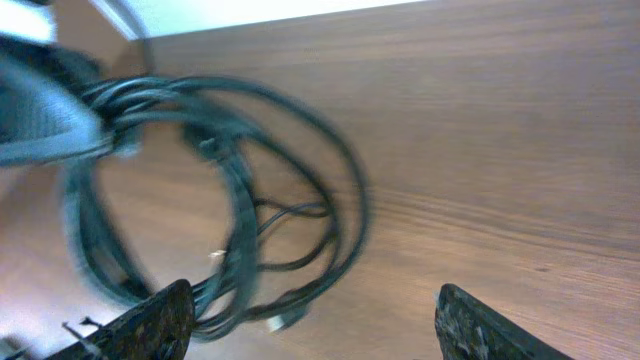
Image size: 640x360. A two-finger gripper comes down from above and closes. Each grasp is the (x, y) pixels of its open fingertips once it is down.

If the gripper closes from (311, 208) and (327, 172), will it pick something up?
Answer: Yes

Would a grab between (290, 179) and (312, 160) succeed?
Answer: Yes

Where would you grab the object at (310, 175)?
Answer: [[295, 183], [318, 167]]

